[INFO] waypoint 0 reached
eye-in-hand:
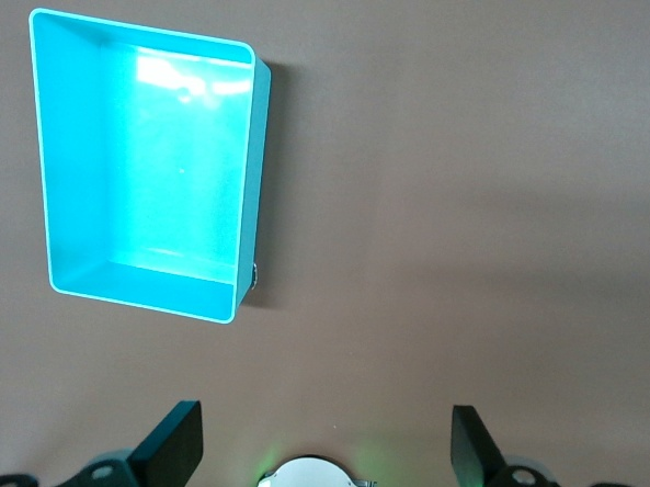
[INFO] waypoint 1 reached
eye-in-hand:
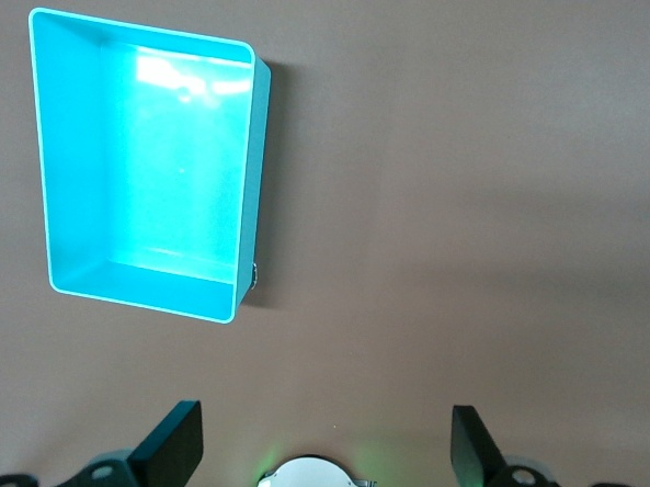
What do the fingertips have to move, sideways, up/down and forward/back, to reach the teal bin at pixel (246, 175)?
0.117 meters to the left, 0.140 meters up and 0.350 meters forward

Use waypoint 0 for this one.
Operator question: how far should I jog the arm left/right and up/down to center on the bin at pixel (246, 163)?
0.114 meters to the left and 0.153 meters up

